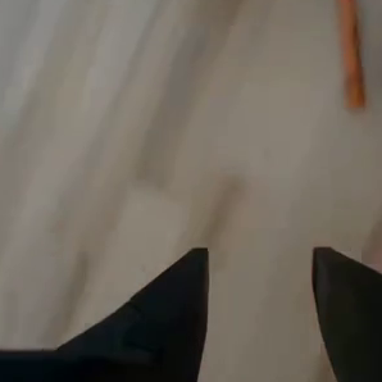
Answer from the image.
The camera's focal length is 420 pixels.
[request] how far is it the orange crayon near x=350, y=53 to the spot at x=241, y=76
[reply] 59 mm
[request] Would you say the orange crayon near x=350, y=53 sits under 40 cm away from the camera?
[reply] Yes
